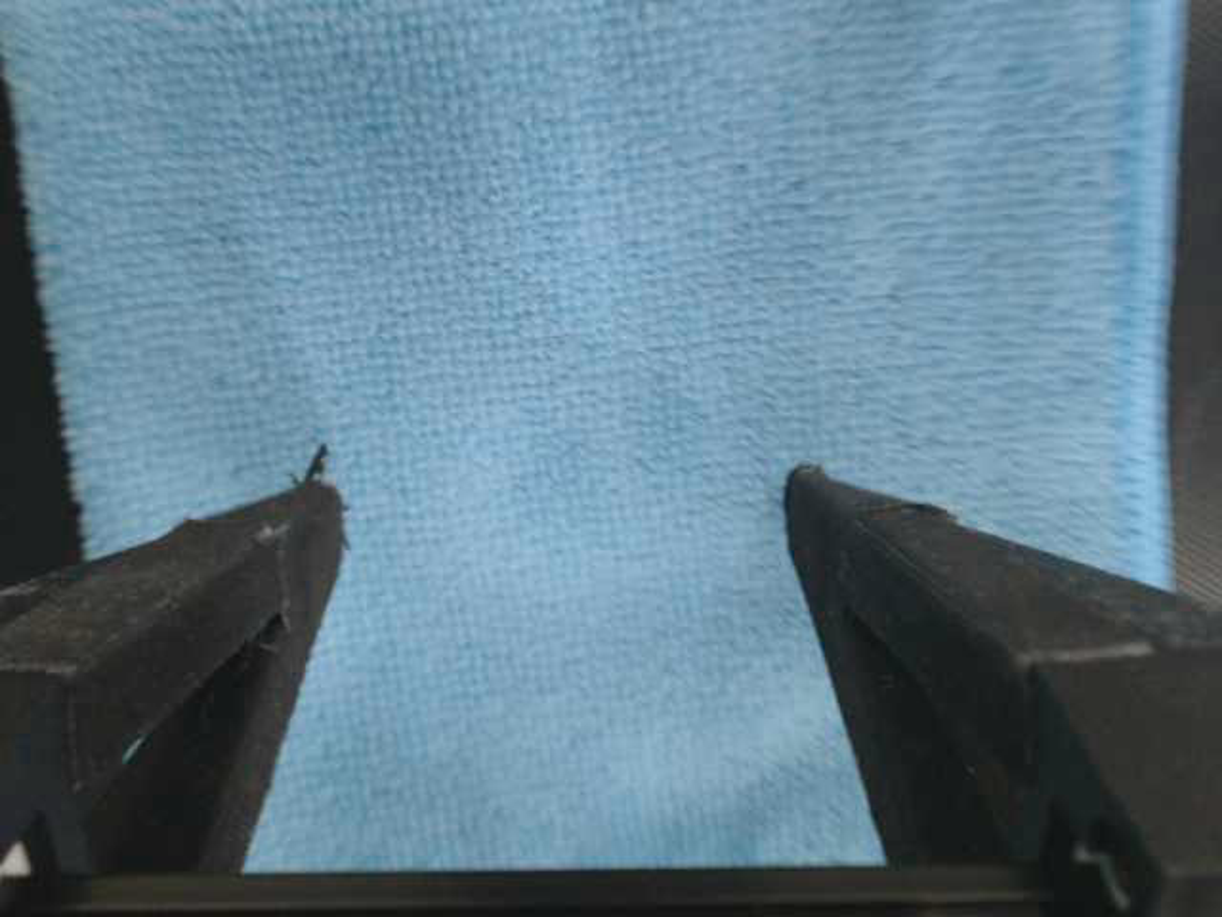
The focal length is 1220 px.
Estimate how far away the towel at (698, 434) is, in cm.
17.7
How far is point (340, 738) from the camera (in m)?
0.187
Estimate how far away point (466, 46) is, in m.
0.162
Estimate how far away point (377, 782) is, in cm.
18.9
